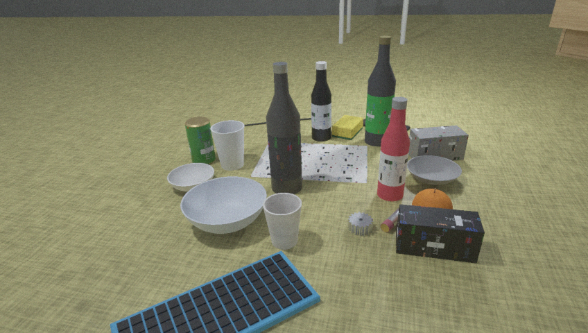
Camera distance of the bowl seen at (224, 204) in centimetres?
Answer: 85.1 centimeters
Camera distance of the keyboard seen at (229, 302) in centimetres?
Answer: 59.8 centimeters
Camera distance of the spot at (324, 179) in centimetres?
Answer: 94.5 centimeters
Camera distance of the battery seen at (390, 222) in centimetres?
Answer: 75.2 centimeters
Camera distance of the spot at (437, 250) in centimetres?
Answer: 67.7 centimeters
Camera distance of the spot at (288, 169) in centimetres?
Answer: 85.4 centimeters
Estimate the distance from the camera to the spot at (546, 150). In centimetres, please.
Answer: 103.3 centimeters
